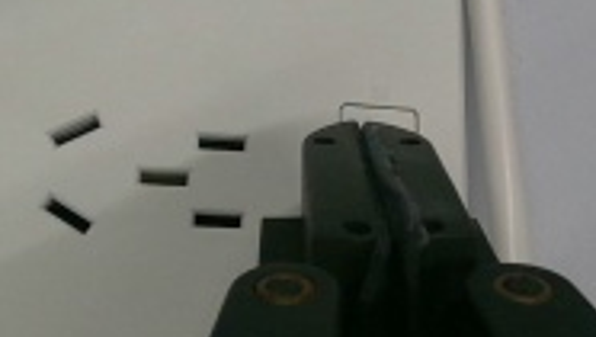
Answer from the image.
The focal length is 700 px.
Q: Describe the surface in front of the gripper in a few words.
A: A plain, pale, flat surface
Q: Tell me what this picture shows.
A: A black gripper with a thin, bent piece of wire at its tip is over a pale surface that has five short, dark rectangular marks or slots to the left.
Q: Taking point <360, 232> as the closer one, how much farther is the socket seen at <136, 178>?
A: 29 millimeters.
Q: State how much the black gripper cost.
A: The photo can't tell me what the gripper cost.
